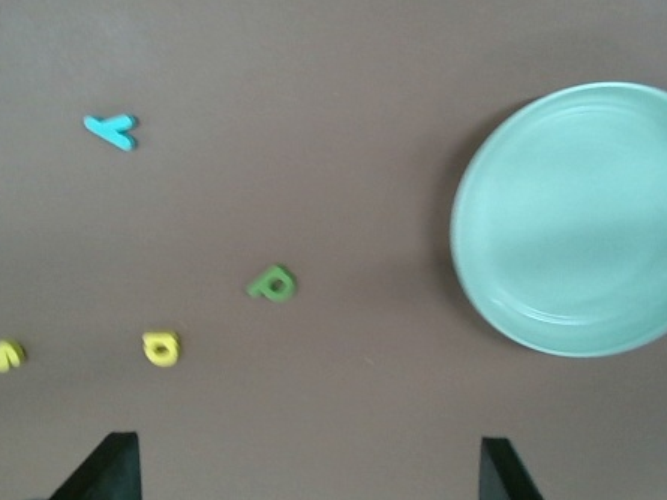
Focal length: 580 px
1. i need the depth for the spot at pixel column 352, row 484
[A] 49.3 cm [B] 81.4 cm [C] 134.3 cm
[A] 49.3 cm
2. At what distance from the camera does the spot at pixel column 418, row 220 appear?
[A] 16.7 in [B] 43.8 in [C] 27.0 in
[A] 16.7 in
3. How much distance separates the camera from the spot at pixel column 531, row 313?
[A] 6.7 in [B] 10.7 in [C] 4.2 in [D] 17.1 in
[D] 17.1 in
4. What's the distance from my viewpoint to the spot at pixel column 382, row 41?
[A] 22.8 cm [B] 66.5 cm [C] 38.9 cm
[C] 38.9 cm
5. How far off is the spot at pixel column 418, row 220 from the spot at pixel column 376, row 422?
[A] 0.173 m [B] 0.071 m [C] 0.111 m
[A] 0.173 m
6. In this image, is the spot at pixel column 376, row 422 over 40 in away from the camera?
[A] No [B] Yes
[A] No
